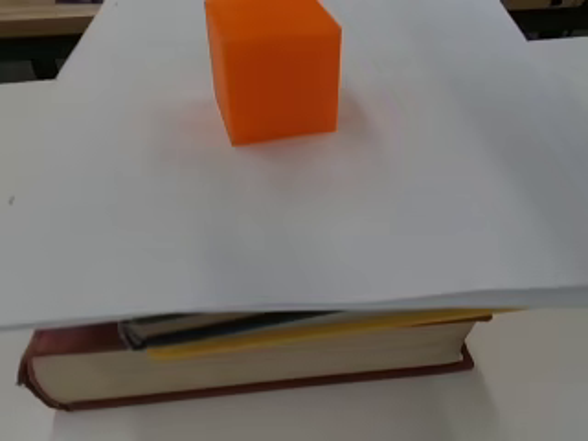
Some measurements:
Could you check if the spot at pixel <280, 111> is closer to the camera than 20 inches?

Yes.

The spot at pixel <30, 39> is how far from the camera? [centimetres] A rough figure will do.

93

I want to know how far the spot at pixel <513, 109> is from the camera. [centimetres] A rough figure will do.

22

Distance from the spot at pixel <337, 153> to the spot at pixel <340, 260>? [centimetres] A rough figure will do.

5

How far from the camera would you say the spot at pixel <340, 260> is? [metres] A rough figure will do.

0.16

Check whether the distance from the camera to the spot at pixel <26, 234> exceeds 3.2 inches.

Yes.

